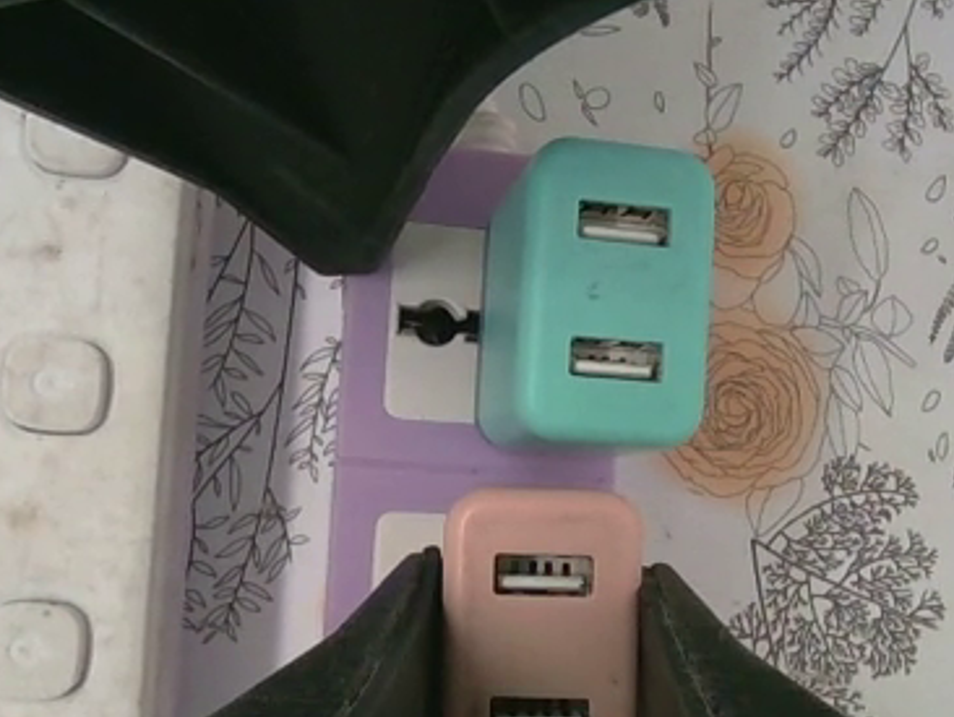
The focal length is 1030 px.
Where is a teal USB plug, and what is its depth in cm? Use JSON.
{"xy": [603, 235], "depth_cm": 13.4}
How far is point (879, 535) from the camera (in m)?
0.225
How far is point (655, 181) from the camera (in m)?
0.136
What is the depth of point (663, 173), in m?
0.136
